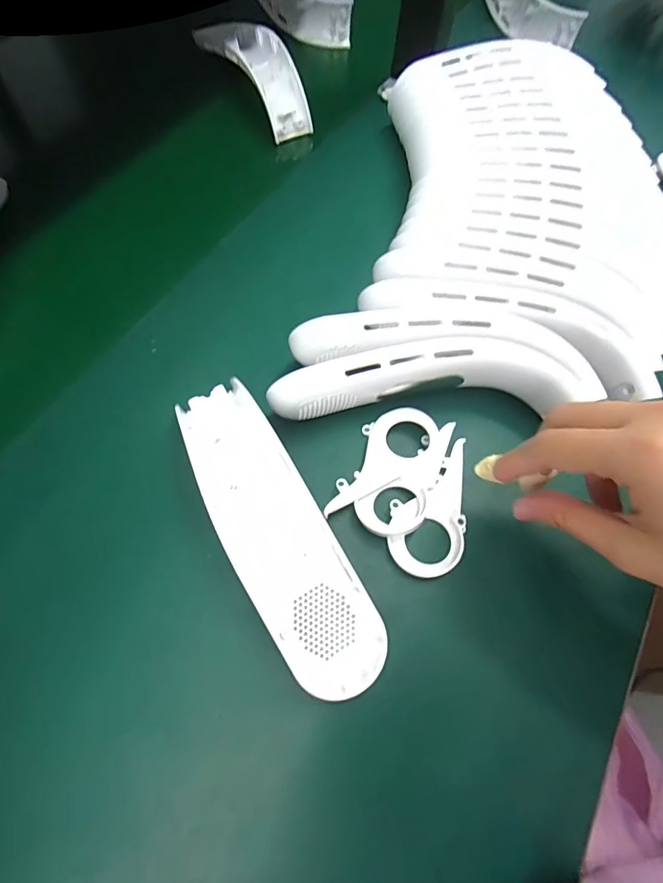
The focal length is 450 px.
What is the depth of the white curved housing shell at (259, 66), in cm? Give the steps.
Edge pixels: (223, 23), (312, 134)
Actual size ≈ 14.6 cm
Size in pixels = √((312 − 223)² + (134 − 23)²) = 142 px
Distance from the camera = focal length × actual size / size in pixels = 450 × 14.6 / 142 = 46.3 cm
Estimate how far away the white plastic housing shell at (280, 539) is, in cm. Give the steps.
Edge pixels: (196, 396), (364, 693)
Actual size ≈ 19.4 cm
Size in pixels = √((364 − 196)² + (693 − 396)²) = 341 px
Distance from the camera = focal length × actual size / size in pixels = 450 × 19.4 / 341 = 25.6 cm
